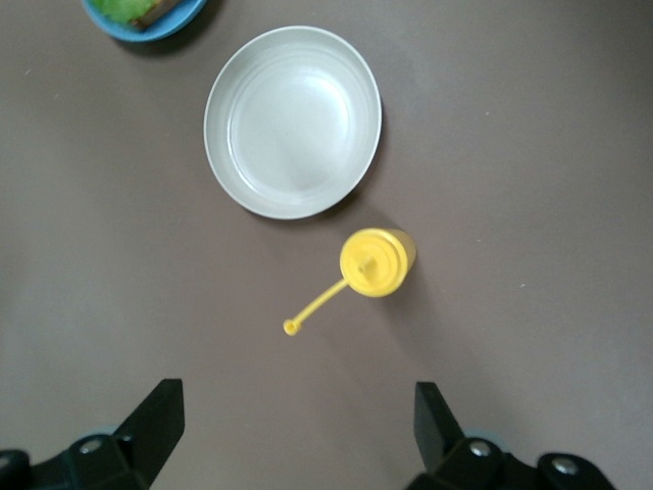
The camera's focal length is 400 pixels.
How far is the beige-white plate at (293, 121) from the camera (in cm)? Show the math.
Actual size ≈ 19.8 cm
Edge pixels: (241, 205), (344, 40)
Apparent size = sqrt((344 - 241)^2 + (205 - 40)^2) = 195 px
Distance from the camera = focal length * actual size / apparent size = 400 * 19.8 / 195 = 40.6 cm
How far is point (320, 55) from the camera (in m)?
0.41
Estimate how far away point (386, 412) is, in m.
0.42
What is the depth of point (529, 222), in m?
0.37
